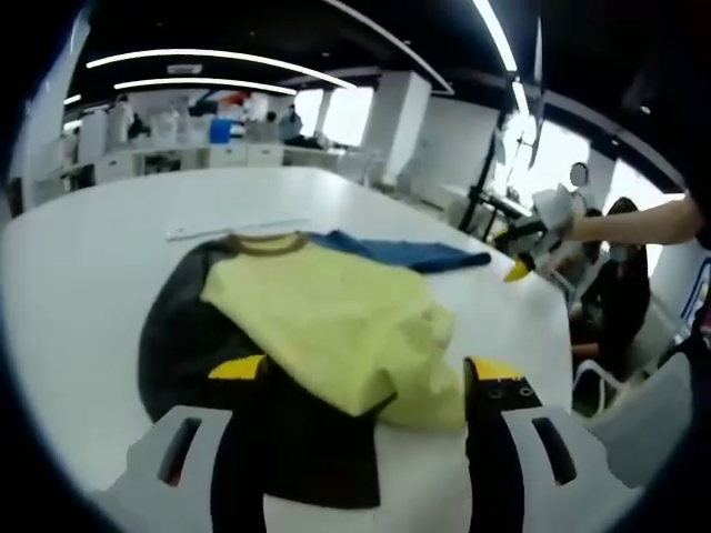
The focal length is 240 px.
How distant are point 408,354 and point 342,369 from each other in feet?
0.164

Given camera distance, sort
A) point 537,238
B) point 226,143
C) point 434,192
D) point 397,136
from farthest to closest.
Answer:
point 434,192 > point 397,136 > point 226,143 > point 537,238

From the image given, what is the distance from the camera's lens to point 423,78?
330.8cm

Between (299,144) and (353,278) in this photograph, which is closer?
(353,278)

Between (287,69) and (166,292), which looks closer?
(166,292)

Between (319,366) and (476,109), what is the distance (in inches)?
195.83

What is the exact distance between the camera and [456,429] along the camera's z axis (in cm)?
14.5

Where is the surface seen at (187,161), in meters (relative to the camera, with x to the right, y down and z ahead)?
(-3.007, -1.699, 2.889)

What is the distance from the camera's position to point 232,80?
379.9cm

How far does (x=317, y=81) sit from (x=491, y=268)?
6239mm

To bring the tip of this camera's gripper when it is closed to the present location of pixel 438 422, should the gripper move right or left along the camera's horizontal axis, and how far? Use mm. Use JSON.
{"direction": "right", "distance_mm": 54}

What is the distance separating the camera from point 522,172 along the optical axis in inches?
59.88

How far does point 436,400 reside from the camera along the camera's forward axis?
0.133m

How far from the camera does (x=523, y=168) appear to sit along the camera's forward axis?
1.492 m

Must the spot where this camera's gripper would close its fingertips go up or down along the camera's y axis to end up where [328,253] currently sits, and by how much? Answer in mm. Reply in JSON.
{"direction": "up", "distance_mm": 63}

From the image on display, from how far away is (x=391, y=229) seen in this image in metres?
0.545

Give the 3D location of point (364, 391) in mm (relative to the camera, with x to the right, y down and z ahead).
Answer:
(0, 88, 143)

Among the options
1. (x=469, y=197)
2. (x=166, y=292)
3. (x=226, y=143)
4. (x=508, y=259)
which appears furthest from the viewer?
(x=226, y=143)

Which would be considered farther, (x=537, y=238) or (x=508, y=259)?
(x=508, y=259)

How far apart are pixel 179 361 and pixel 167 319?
0.049 meters

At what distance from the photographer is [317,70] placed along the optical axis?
387.9 centimetres

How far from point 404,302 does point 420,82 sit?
4625 mm

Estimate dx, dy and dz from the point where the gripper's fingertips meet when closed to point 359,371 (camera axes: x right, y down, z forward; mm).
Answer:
(-1, 29, 35)

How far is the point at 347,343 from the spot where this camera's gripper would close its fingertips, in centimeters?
7.2

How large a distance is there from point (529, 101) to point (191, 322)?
4577 mm

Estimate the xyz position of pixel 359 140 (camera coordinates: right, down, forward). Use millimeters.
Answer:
(-112, -2561, 4527)

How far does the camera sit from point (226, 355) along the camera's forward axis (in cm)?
14.1
